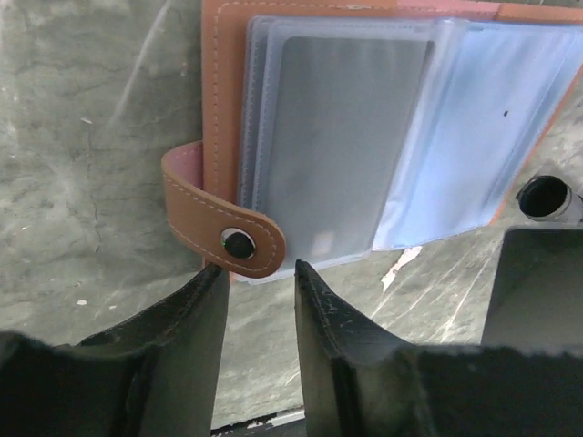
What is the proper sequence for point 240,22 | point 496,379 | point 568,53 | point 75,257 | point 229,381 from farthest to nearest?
point 229,381
point 568,53
point 75,257
point 240,22
point 496,379

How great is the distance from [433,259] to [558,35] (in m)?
0.119

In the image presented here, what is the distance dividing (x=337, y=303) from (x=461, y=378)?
67 mm

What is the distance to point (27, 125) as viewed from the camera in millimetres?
97

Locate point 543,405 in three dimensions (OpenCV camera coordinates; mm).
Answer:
(20, 15, 31)

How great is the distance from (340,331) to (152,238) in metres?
0.080

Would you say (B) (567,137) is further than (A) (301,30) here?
Yes

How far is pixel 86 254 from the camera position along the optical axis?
0.126 metres

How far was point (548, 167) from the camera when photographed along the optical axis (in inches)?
8.54

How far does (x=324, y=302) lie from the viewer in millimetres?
99

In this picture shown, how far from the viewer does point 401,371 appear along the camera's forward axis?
0.109ft

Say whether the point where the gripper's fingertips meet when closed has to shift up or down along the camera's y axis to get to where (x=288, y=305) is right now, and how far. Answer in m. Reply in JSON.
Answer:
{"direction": "down", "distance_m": 0.023}

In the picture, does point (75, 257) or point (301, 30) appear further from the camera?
point (75, 257)

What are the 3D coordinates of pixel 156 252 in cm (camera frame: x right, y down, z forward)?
(-4.8, 1.2, 13.7)

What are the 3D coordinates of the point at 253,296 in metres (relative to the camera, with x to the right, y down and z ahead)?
(-0.017, 0.035, 0.174)

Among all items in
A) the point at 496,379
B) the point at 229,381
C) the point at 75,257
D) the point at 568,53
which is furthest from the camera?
the point at 229,381

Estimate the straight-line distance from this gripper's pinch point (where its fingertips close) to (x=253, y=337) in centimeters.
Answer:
6.0

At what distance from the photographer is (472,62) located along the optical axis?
136mm

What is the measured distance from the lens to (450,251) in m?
0.225

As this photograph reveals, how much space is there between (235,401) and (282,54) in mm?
191

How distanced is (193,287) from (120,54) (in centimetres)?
6.4

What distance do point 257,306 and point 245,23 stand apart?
0.395 ft

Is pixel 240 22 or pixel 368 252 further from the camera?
pixel 368 252

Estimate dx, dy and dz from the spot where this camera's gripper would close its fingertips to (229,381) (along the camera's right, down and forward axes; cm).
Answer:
(-2.1, 6.8, 5.7)

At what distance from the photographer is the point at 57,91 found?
0.313 feet

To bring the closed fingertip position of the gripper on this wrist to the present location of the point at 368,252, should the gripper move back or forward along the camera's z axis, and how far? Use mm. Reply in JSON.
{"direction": "forward", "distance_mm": 24}

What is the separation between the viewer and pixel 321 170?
13.2 centimetres
